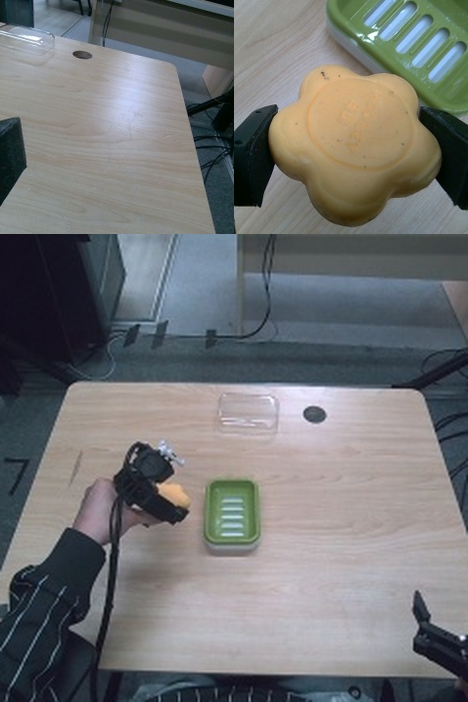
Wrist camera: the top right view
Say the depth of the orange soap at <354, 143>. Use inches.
2.6

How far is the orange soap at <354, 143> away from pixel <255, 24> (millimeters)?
167

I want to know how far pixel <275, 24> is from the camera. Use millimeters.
180

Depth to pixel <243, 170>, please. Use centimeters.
6.2

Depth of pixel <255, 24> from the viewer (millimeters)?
178

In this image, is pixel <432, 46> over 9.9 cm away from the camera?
yep

